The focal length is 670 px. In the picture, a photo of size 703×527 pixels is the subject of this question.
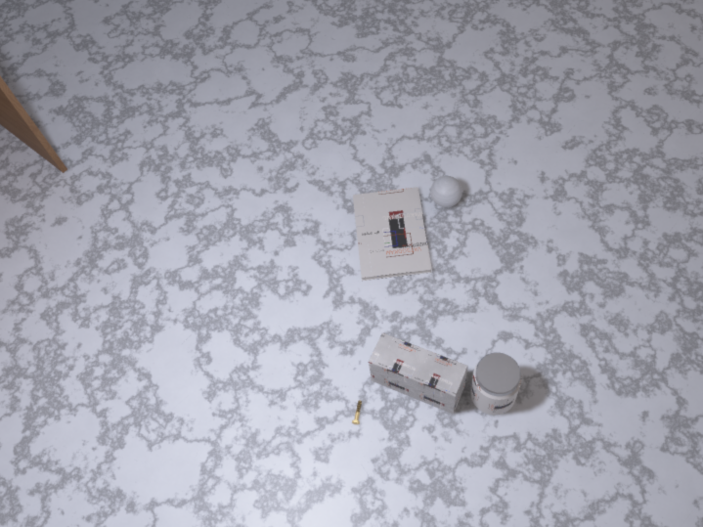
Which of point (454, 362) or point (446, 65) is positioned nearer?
point (454, 362)

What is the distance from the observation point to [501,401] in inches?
44.71

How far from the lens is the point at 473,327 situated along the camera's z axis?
1.295 m

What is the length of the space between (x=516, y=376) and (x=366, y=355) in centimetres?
29.7

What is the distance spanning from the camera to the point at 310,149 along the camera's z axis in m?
1.562

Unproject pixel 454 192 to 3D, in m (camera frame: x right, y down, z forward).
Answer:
(0.213, -0.147, 1.393)

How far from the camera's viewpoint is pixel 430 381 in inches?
45.15

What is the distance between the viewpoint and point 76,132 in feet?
5.438

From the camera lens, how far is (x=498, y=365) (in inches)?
44.82

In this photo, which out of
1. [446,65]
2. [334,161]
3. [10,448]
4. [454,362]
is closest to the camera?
[454,362]

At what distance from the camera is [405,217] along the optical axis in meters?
1.424

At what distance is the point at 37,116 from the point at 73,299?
0.562 metres

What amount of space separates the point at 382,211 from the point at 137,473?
70.1 cm

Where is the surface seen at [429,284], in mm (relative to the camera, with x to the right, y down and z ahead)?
(158, 41, 1352)

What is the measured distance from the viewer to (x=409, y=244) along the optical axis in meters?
1.389

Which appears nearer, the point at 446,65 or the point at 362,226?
the point at 362,226

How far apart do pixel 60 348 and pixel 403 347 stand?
0.695 m
